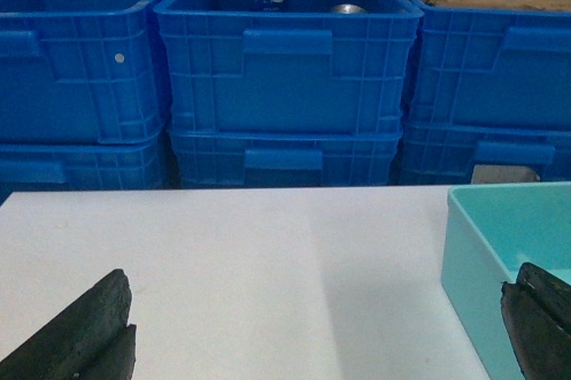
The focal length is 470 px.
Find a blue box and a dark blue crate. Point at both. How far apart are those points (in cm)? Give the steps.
Blue box: at (303, 68), depth ~ 56.5 cm
Dark blue crate: at (491, 68), depth ~ 60.2 cm
Offset across the image ~ 24.4 cm
Depth offset = 60.2 - 56.5 = 3.7 cm
Distance = sqrt(offset across the image**2 + depth offset**2) = sqrt(24.4**2 + 3.7**2) = 24.7 cm
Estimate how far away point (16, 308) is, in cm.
42.3
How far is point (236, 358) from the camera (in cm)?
37.6
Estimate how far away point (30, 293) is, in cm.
44.0
